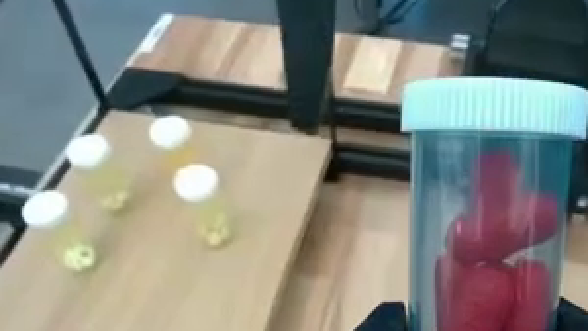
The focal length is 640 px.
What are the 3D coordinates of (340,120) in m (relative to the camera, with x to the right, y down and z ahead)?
(0.044, -0.041, 0.589)

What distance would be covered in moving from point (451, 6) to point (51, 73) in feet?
4.12

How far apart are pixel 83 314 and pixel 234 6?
6.290 ft

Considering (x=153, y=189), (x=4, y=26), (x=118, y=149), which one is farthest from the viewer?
(x=4, y=26)

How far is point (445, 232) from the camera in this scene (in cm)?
8.6

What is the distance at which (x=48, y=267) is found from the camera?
0.47 metres

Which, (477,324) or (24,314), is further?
(24,314)

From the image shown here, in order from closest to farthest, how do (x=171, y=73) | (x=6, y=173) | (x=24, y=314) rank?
(x=24, y=314), (x=171, y=73), (x=6, y=173)

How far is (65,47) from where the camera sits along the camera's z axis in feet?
7.20

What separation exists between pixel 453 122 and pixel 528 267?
2.2 centimetres

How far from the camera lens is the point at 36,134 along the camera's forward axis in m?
1.92

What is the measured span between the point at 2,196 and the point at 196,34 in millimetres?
277

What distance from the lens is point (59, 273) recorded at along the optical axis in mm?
466

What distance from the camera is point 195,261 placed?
0.46m

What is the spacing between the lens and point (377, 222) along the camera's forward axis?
1.693 feet

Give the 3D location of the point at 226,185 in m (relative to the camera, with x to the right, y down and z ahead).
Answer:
(-0.049, 0.016, 0.504)

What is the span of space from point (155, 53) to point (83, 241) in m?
0.28

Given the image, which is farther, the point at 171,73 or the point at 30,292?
the point at 171,73

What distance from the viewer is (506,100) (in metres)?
0.08

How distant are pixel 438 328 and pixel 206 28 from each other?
67.0cm

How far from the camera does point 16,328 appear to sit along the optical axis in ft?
1.45

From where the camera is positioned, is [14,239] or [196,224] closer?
[196,224]

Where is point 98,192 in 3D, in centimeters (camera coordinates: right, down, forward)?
(-13.9, 2.1, 49.6)
